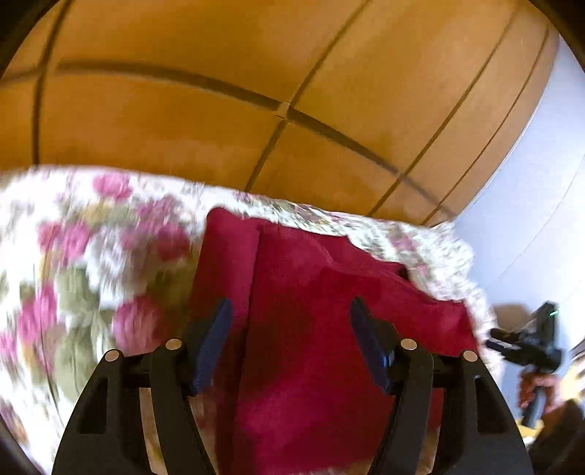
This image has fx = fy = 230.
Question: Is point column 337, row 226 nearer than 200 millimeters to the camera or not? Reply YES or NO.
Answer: NO

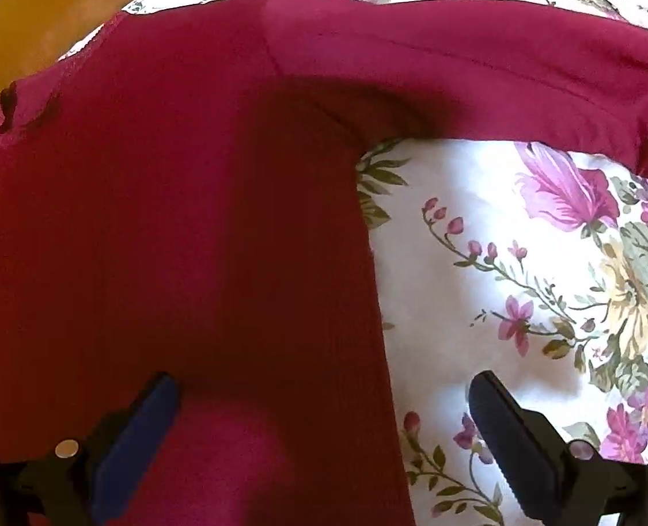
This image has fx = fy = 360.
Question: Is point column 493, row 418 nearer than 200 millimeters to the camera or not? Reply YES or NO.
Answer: YES

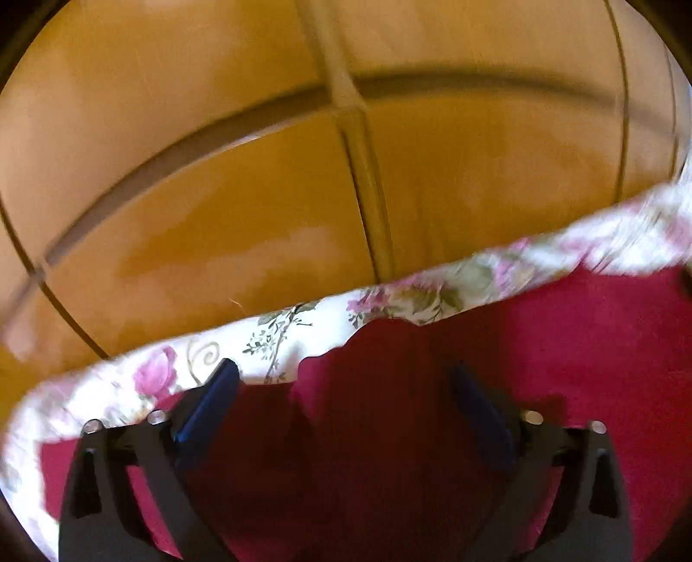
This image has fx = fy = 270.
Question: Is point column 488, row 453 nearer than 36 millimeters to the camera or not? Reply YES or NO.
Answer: NO

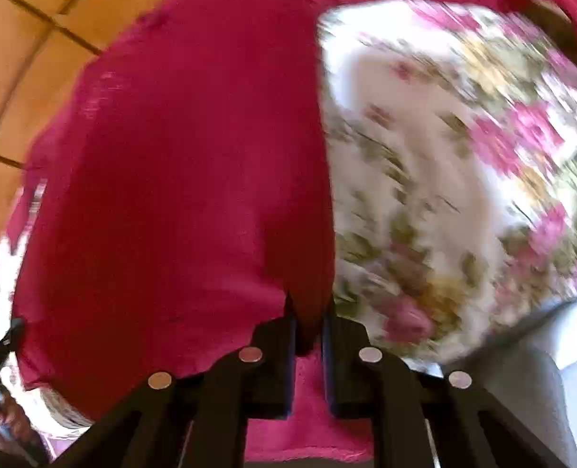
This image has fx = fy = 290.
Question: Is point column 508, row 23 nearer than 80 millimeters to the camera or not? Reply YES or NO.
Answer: NO

